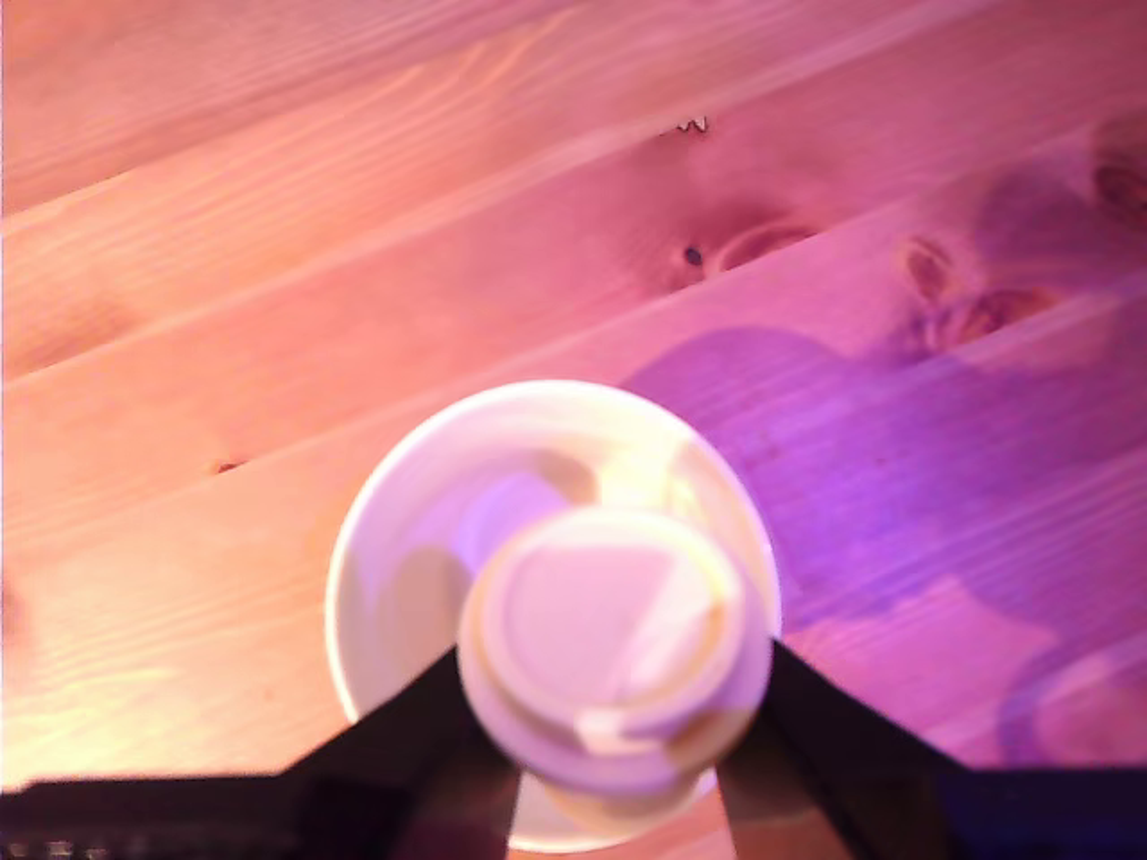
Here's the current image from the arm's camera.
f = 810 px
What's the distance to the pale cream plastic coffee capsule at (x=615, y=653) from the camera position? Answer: 8 centimetres
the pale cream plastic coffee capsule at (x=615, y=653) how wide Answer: 3 centimetres
